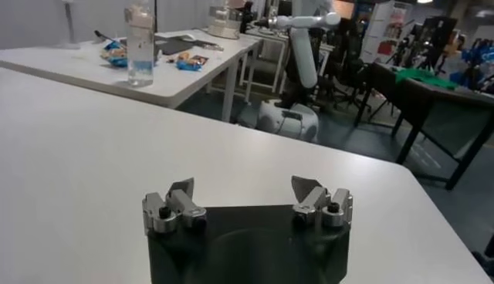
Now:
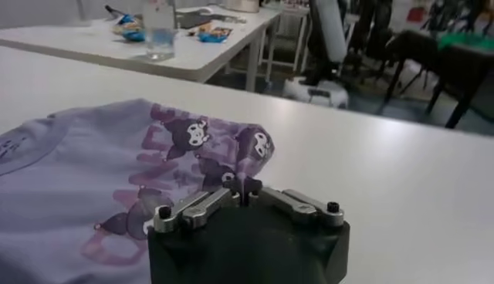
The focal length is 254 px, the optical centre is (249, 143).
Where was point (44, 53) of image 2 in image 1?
[37, 74]
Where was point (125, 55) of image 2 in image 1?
[109, 81]
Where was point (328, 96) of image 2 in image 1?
[300, 119]
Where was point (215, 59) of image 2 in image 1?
[188, 87]
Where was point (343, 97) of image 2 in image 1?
[315, 121]
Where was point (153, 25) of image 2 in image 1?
[136, 59]
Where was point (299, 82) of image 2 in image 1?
[275, 104]
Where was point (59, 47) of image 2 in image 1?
[51, 70]
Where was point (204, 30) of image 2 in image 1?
[182, 58]
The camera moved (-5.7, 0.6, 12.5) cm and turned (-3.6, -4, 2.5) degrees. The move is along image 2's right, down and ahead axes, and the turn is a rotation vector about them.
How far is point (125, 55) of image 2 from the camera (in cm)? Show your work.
Match in image 1: (109, 81)
Lens distortion: small
With the camera's turn undone = (109, 81) rotated by (3.6, 4, -2.5) degrees = (126, 72)
Disparity in y = 72 - 55 = 17 px
Pixels from centre = 72 - 143 = -71 px
Depth = (focal length * move down - pixels from centre * move ahead) / disparity = (254 * 0.6 - (-71) * 12.5) / 17 = (152.4 - (-887.5)) / 17 = 1039.9 / 17 = 61.2 cm
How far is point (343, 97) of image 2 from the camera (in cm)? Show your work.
Match in image 1: (315, 121)
Lens distortion: small
With the camera's turn undone = (315, 121) rotated by (3.6, 4, -2.5) degrees = (334, 101)
Disparity in x = 334 - 343 = -9 px, too small to triangulate
Depth by eye: about 214.8 cm
